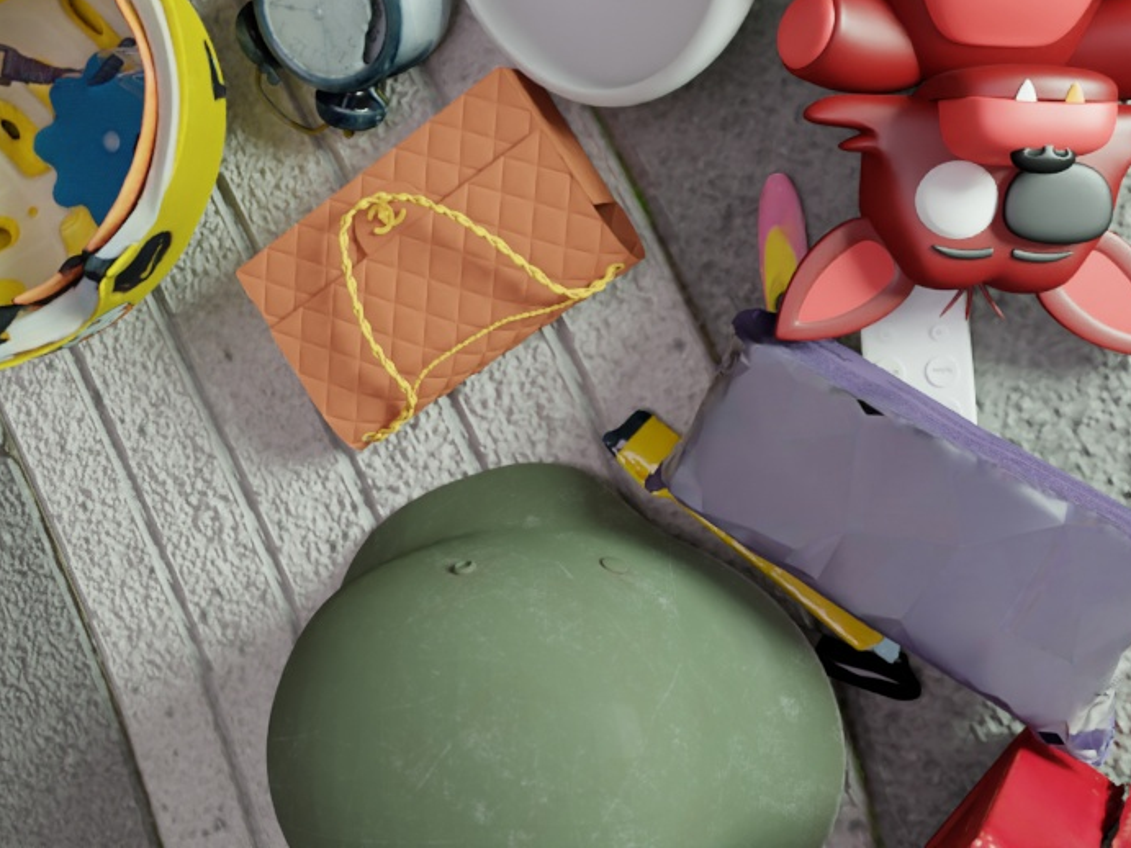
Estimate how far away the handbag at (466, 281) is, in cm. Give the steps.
Edges: (289, 366), (590, 157)
Real span across the view ≈ 17.4 cm
Span in the image = √((590 − 289)² + (366 − 157)²) = 366 px
Focal length ≈ 1500 px
Distance = focal length × real span / span in the image = 1500 × 17.4 / 366 = 71.3 cm
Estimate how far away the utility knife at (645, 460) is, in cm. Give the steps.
Edges: (630, 416), (886, 661)
Real span across the view ≈ 15.6 cm
Span in the image = √((886 − 630)² + (661 − 416)²) = 354 px
Distance = focal length × real span / span in the image = 1500 × 15.6 / 354 = 66.1 cm
